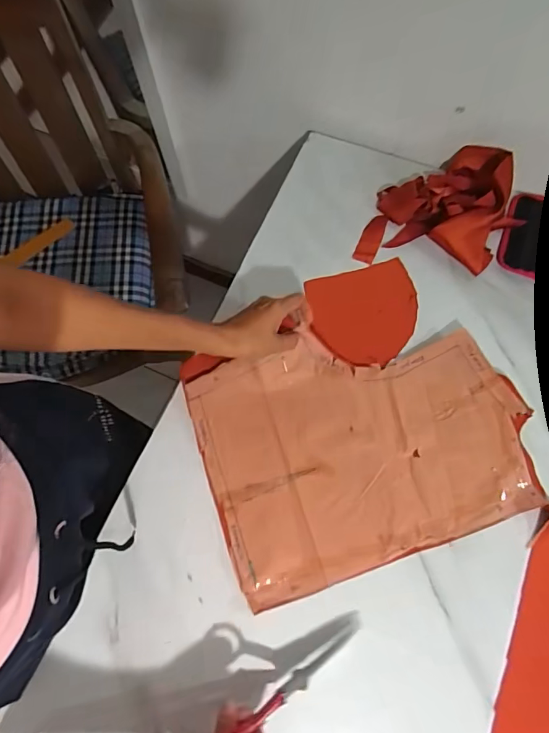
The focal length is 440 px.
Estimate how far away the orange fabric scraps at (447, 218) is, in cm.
63.2
